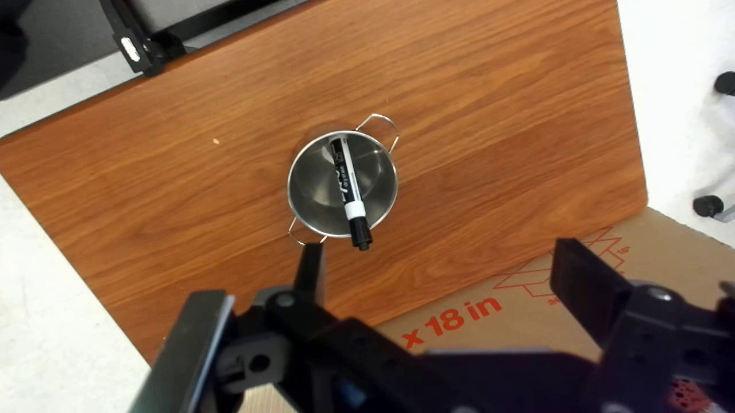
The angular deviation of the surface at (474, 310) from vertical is 2 deg.
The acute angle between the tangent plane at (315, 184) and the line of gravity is 82 deg.
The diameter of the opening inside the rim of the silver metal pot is 3.6 inches.
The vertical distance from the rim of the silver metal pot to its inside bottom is 2.4 inches.
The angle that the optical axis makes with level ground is 68 deg.
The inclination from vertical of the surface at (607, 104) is 90 deg.
